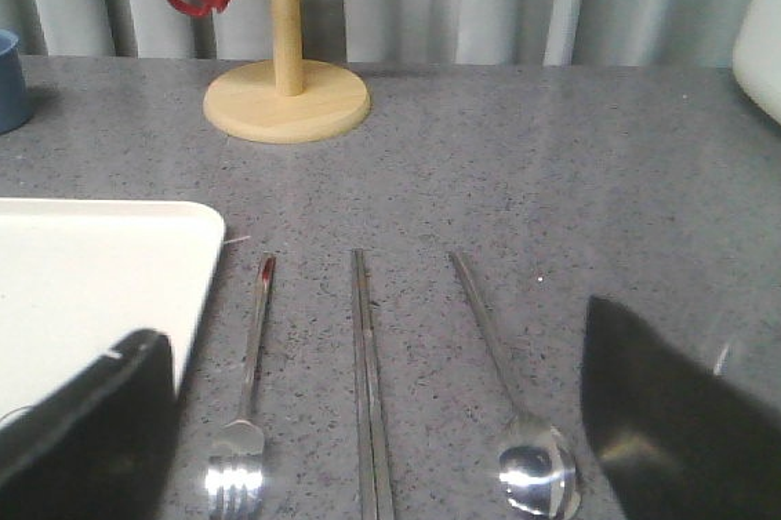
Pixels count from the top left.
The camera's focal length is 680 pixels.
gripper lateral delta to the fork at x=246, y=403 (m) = left 0.07
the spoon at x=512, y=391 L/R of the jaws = right
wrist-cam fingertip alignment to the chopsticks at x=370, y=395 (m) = left 0.00; down 0.15
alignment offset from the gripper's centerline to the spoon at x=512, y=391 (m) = right 0.07; down 0.15
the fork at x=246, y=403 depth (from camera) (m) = 0.35
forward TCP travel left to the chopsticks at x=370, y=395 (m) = 0.19
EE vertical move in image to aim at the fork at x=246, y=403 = down
